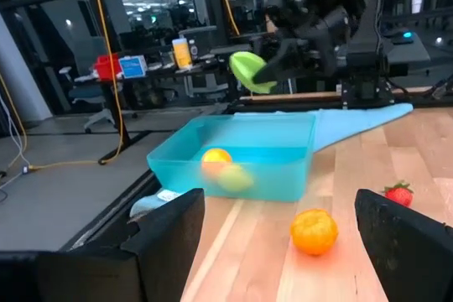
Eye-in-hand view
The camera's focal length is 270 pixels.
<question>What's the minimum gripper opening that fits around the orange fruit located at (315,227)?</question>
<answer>2.0 inches</answer>
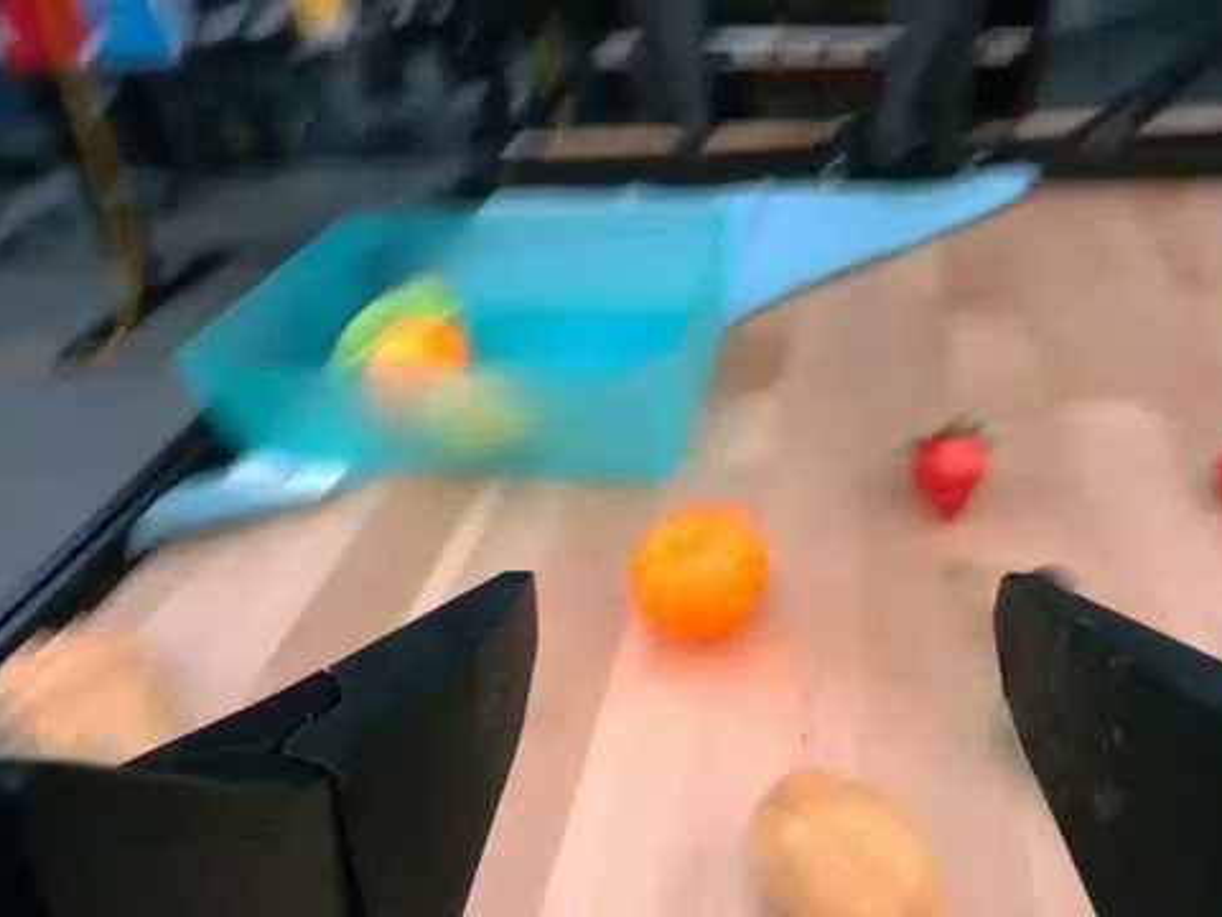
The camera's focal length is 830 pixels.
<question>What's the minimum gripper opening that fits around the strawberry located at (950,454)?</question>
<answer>1.3 inches</answer>
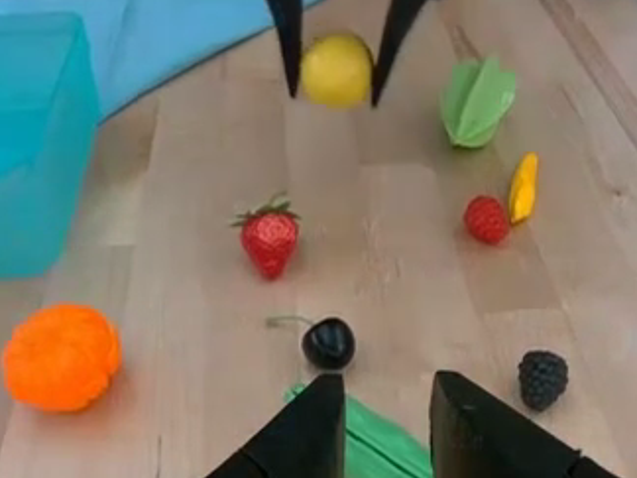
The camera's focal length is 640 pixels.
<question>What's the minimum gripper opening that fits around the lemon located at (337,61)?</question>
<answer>1.6 inches</answer>
